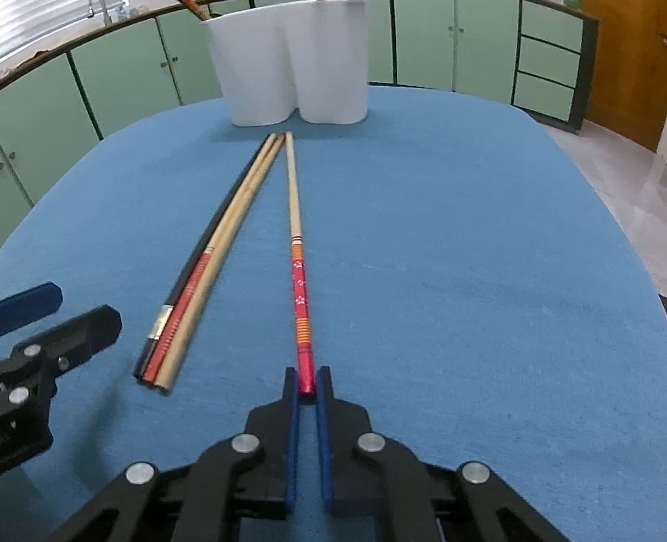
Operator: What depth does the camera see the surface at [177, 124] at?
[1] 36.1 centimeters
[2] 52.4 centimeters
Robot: [1]
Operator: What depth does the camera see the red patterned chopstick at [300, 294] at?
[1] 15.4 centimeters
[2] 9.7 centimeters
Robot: [1]
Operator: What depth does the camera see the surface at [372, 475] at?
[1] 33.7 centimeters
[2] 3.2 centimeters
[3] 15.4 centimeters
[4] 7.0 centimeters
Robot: [4]
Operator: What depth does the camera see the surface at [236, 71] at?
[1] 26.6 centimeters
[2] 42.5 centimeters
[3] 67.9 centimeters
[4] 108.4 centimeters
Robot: [1]
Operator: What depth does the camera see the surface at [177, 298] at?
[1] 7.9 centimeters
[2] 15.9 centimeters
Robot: [2]
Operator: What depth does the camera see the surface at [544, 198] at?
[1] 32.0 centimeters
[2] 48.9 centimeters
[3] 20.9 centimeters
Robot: [3]
